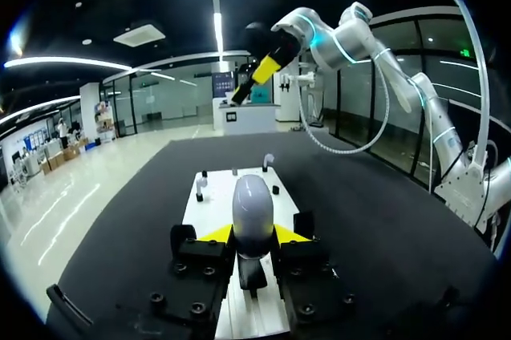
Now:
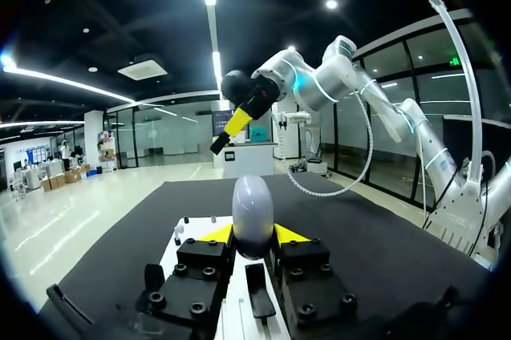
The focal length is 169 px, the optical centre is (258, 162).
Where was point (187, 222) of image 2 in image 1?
[205, 176]
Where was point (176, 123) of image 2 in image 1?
[175, 87]
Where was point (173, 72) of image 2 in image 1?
[172, 36]
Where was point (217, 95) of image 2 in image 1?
[217, 57]
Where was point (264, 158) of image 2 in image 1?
[265, 119]
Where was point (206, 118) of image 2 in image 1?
[205, 80]
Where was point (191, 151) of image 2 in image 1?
[190, 114]
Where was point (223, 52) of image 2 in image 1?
[225, 13]
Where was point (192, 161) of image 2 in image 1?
[192, 124]
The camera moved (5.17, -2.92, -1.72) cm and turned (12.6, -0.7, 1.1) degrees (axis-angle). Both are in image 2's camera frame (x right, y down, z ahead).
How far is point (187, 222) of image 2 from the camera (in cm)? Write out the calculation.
Same point in image 1: (205, 176)
Lens distortion: too large to triangulate
Depth ≈ 31.8 cm
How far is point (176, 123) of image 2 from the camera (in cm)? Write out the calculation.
Same point in image 1: (175, 87)
Lens distortion: too large to triangulate
Depth ≈ 473.7 cm
